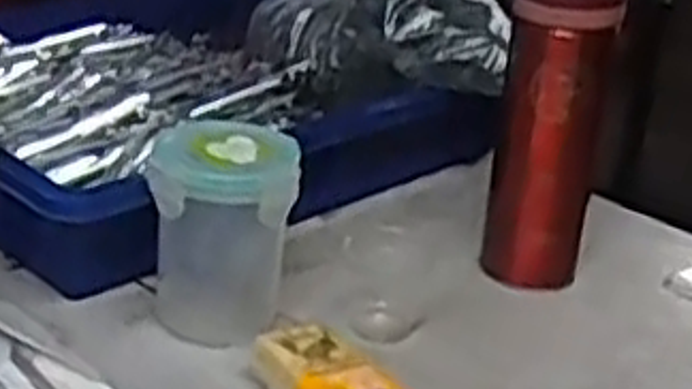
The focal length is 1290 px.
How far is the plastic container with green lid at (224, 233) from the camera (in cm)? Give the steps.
Endpoints: (222, 120), (222, 347)
Physical size ~ 12.4 cm
Size in the image = 347 - 120 = 227 px
Depth = focal length * physical size / size in the image = 1290 * 12.4 / 227 = 70.5 cm
